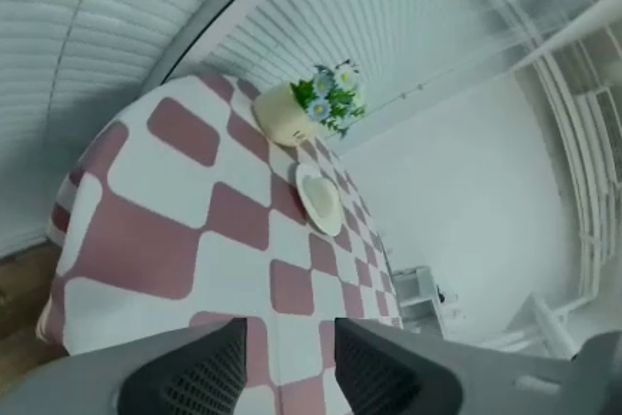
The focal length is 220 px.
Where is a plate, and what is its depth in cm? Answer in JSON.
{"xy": [321, 198], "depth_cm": 38.7}
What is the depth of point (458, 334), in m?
2.552
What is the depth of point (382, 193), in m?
2.511
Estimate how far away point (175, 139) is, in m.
0.203
